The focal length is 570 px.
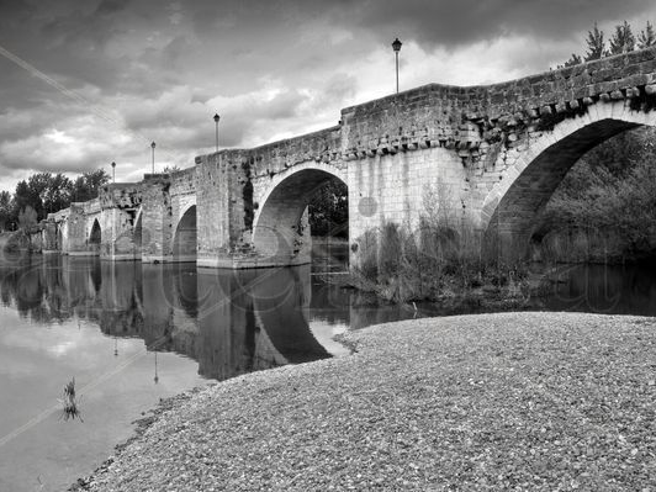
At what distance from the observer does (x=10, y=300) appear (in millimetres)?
16809

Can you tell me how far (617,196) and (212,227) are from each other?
57.3ft

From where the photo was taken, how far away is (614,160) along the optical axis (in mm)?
28210

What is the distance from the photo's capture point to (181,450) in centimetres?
446

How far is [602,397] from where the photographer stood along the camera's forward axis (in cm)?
433

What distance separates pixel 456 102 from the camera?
14982 mm

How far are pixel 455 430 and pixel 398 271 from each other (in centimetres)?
1023

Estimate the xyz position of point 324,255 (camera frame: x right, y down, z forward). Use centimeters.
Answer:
(-23, 68, 3923)

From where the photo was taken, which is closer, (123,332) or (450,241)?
(123,332)

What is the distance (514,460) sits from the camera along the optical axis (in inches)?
139

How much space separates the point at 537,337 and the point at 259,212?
19.6 m

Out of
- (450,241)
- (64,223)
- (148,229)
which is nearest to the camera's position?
(450,241)

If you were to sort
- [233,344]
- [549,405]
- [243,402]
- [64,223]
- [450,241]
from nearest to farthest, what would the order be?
[549,405] < [243,402] < [233,344] < [450,241] < [64,223]

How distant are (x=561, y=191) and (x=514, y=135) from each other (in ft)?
46.0

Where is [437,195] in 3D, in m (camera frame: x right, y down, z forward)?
(2.85, -1.32, 14.97)

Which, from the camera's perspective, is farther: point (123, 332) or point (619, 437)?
point (123, 332)

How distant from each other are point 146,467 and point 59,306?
494 inches

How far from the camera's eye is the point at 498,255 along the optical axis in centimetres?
1354

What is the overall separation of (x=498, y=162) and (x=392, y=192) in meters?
3.13

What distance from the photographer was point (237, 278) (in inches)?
875

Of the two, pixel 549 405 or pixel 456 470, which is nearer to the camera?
pixel 456 470

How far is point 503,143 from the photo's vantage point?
567 inches

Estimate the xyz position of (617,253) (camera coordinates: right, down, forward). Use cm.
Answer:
(1222, 31, 2444)
